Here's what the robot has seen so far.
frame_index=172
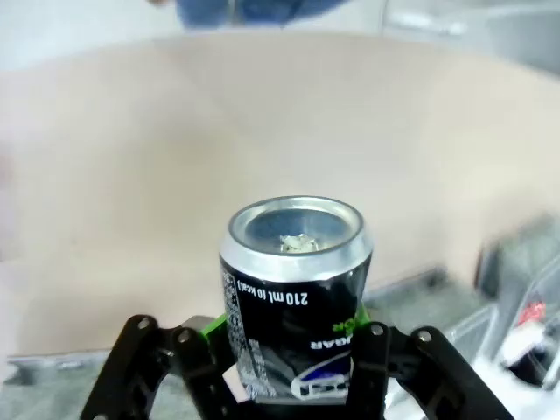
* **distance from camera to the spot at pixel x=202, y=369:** 9.2cm.
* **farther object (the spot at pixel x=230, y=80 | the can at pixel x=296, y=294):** The spot at pixel x=230, y=80.
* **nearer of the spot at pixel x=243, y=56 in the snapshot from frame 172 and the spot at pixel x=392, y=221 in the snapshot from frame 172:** The spot at pixel x=243, y=56 in the snapshot from frame 172.
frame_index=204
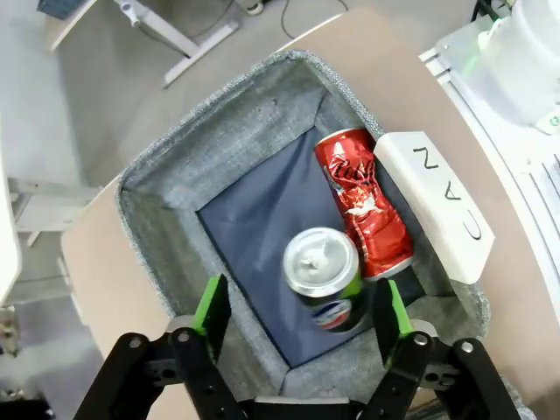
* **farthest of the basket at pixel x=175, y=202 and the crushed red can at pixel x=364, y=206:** The basket.
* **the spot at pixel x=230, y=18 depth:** 118.3cm.
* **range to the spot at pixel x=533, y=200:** 27.7cm.
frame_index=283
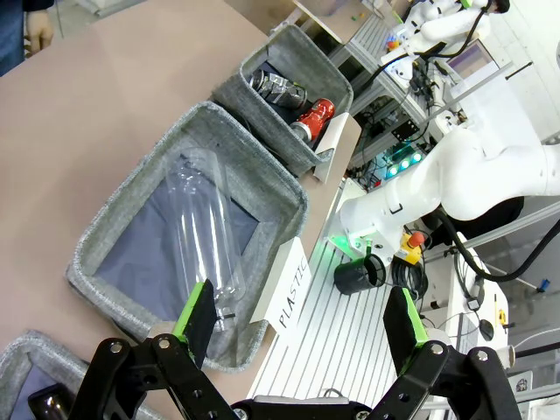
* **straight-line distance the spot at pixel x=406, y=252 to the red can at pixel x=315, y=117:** 42.9cm.
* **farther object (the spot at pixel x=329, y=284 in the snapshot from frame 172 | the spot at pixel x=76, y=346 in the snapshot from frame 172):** The spot at pixel x=76, y=346 in the snapshot from frame 172.
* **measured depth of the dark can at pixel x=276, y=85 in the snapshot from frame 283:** 51.6cm.
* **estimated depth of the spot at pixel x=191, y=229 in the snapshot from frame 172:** 29.2cm.
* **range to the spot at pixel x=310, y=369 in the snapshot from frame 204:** 30.3cm.
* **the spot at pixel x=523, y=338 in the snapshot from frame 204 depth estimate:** 26.8cm.
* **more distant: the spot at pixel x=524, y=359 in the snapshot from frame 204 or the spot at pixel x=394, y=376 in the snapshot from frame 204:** The spot at pixel x=524, y=359 in the snapshot from frame 204.
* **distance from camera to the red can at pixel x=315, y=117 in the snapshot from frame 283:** 50.6cm.
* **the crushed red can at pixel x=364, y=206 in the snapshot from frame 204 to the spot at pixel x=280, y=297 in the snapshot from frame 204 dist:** 14.4cm.
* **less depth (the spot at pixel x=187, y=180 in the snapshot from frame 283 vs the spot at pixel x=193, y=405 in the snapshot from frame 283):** The spot at pixel x=193, y=405 in the snapshot from frame 283.
